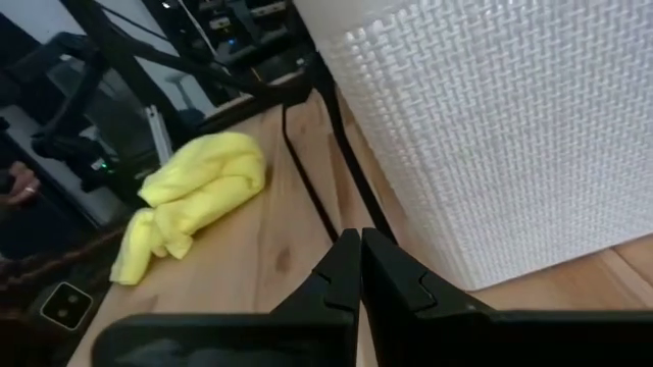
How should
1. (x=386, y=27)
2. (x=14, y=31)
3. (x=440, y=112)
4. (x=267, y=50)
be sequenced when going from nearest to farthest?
(x=386, y=27) → (x=440, y=112) → (x=267, y=50) → (x=14, y=31)

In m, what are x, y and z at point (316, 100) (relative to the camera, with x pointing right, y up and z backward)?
(-0.031, 0.159, -0.632)

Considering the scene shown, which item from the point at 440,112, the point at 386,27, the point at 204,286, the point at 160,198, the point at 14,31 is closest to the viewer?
the point at 386,27

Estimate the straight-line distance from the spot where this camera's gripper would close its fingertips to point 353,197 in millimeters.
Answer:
253

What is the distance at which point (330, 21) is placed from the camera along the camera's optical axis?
11.4cm

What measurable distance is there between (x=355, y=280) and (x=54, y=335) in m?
0.434

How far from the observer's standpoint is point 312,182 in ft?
1.371

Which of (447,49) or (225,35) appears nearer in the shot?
(447,49)

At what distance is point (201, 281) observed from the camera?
35.9 centimetres

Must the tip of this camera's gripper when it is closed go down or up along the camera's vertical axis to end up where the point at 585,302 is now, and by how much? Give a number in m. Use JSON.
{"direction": "down", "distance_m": 0.053}

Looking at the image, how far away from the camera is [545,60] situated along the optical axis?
0.125 metres

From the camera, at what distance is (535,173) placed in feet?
0.530

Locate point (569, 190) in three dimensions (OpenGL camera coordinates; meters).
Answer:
(0.124, -0.004, -0.172)

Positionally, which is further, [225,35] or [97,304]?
[225,35]

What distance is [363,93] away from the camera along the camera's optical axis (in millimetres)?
131

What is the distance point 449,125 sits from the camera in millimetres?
139

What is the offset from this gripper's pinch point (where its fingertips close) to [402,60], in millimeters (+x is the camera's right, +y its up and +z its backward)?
(15, 63, -10)

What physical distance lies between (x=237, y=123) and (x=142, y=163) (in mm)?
277

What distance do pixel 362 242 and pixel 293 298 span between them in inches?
1.37

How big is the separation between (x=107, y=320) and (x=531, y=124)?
17.82 inches

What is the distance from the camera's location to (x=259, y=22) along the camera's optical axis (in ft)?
1.526

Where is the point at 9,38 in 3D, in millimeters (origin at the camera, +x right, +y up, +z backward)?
(-2393, 1072, -2422)

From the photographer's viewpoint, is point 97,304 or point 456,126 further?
point 97,304

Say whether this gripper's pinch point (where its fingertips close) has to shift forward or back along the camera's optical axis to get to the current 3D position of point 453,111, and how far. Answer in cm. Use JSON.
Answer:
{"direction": "forward", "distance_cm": 2.5}

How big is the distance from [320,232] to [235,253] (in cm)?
10.8

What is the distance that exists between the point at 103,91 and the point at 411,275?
3.001 m

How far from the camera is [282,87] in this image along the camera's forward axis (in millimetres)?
708
